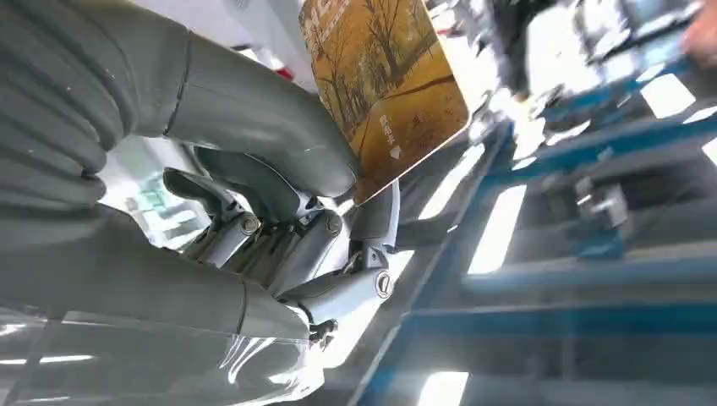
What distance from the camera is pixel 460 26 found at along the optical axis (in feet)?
6.006

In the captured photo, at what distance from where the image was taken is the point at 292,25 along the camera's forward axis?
4.620 feet

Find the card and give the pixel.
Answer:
(383, 80)
